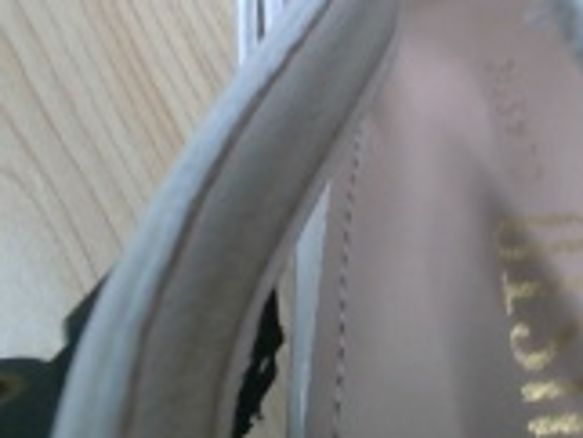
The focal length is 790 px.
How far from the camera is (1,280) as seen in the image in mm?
147

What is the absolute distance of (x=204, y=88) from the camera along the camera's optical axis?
14.9 centimetres

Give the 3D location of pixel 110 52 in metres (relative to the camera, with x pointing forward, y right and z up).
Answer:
(0.155, -0.033, 0.031)

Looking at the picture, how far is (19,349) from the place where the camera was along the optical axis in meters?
0.143

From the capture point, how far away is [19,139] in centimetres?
15.3

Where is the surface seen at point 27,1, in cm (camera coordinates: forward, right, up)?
(16.1, -4.9, 4.2)

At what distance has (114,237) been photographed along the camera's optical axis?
0.145 meters

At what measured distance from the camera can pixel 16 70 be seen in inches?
6.20

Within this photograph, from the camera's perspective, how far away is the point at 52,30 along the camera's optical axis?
6.23 inches

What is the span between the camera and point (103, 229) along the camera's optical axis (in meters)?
0.146
